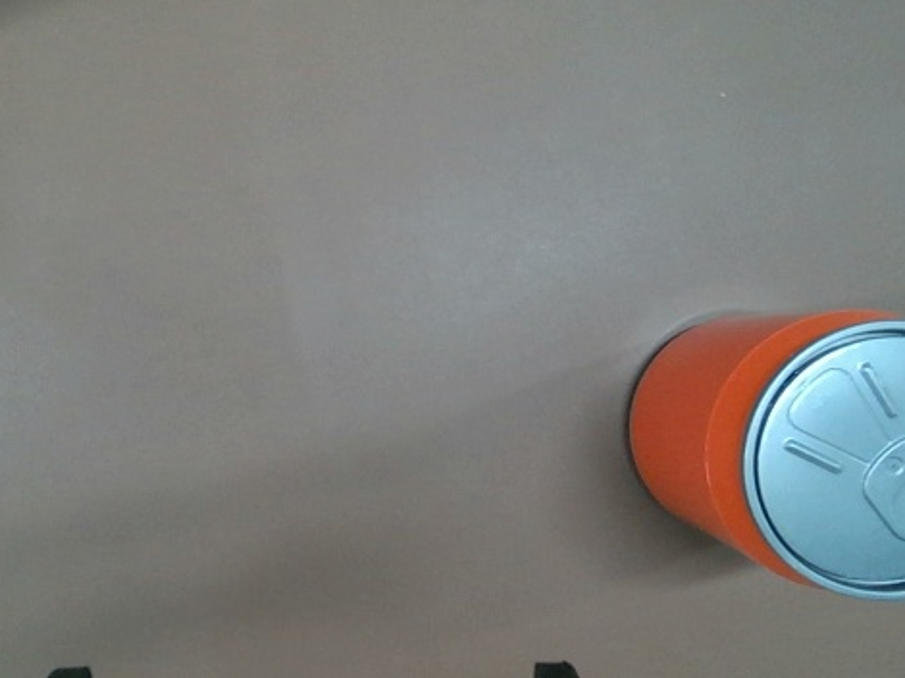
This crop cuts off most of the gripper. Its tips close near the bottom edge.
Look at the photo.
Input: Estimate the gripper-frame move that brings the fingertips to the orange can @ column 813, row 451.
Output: Move the gripper 27.6 centimeters to the right, 0.0 centimeters up and 26.8 centimeters forward.
